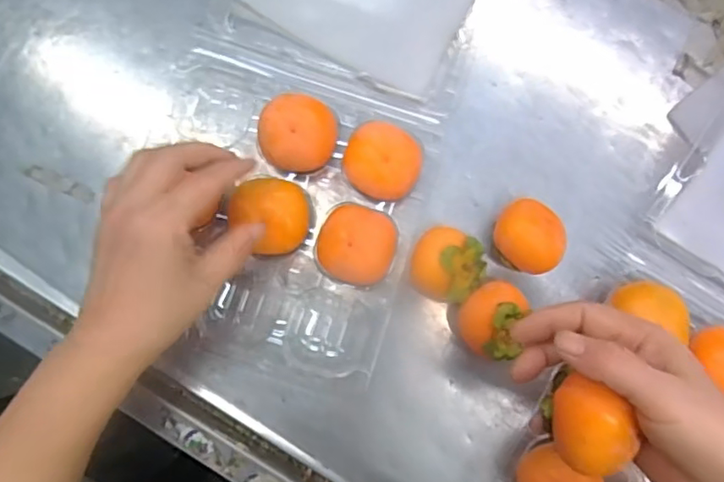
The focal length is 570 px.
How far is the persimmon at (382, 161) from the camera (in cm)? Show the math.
Endpoints: (381, 120), (381, 201)
Actual size ≈ 6.0 cm
Size in pixels = 201 − 120 = 81 px
Distance = focal length × actual size / size in pixels = 570 × 6.0 / 81 = 42.2 cm
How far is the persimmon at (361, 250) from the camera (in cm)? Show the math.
Endpoints: (356, 204), (356, 286)
Actual size ≈ 6.0 cm
Size in pixels = 286 − 204 = 82 px
Distance = focal length × actual size / size in pixels = 570 × 6.0 / 82 = 41.7 cm
